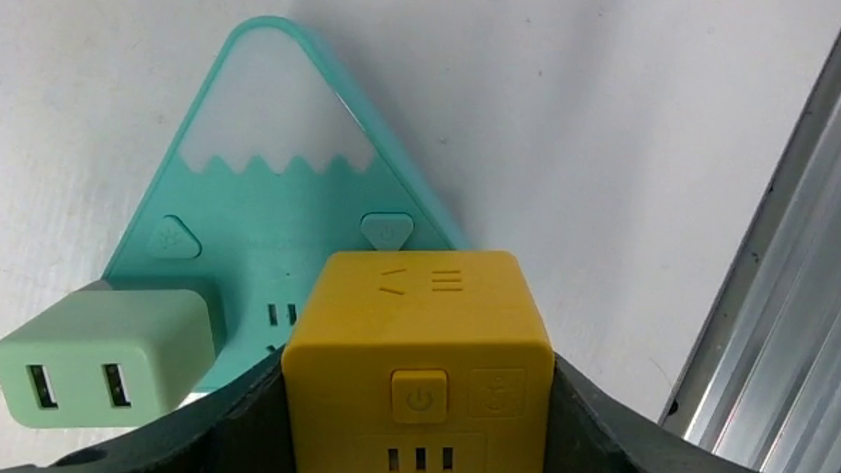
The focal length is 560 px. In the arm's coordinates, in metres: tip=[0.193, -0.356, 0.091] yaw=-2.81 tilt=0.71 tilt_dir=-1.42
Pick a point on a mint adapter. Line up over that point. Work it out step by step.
Mint adapter: at (103, 355)
Where the gripper would land: (427, 360)
Gap right in the picture ≈ -0.080 m
Gap up in the picture ≈ 0.003 m
Picture right, in the arm's axes = (cos(yaw), sin(yaw)) = (cos(-2.81), sin(-2.81)) = (-0.946, -0.326)
Picture up, in the arm's axes = (-sin(yaw), cos(yaw)) = (0.326, -0.946)
Move = gap right × picture right + gap up × picture up = -0.080 × (-0.946, -0.326) + 0.003 × (0.326, -0.946) = (0.077, 0.023) m
Goal = tip + move = (0.193, -0.356) + (0.077, 0.023) = (0.270, -0.333) m
Length of the move = √(0.077² + 0.023²) = 0.080 m
Lined up already (within 0.02 m)? 0.080 ≥ 0.02, so no
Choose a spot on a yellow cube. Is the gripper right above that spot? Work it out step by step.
Yellow cube: at (424, 319)
Where the gripper would land: (427, 360)
Gap right in the picture ≈ -0.003 m
Gap up in the picture ≈ 0.016 m
Picture right, in the arm's axes = (cos(yaw), sin(yaw)) = (cos(-2.81), sin(-2.81)) = (-0.946, -0.326)
Picture up, in the arm's axes = (-sin(yaw), cos(yaw)) = (0.326, -0.946)
Move = gap right × picture right + gap up × picture up = -0.003 × (-0.946, -0.326) + 0.016 × (0.326, -0.946) = (0.008, -0.014) m
Goal = tip + move = (0.193, -0.356) + (0.008, -0.014) = (0.201, -0.370) m
Length of the move = √(0.008² + (-0.014)²) = 0.016 m
Lined up (within 0.02 m)? 0.016 < 0.02, so yes
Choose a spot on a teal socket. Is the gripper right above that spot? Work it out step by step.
Teal socket: at (281, 191)
Where the gripper would land: (427, 360)
Gap right in the picture ≈ -0.041 m
Gap up in the picture ≈ 0.044 m
Picture right, in the arm's axes = (cos(yaw), sin(yaw)) = (cos(-2.81), sin(-2.81)) = (-0.946, -0.326)
Picture up, in the arm's axes = (-sin(yaw), cos(yaw)) = (0.326, -0.946)
Move = gap right × picture right + gap up × picture up = -0.041 × (-0.946, -0.326) + 0.044 × (0.326, -0.946) = (0.053, -0.028) m
Goal = tip + move = (0.193, -0.356) + (0.053, -0.028) = (0.246, -0.384) m
Length of the move = √(0.053² + (-0.028)²) = 0.060 m
Lined up (within 0.02 m)? 0.060 ≥ 0.02, so no
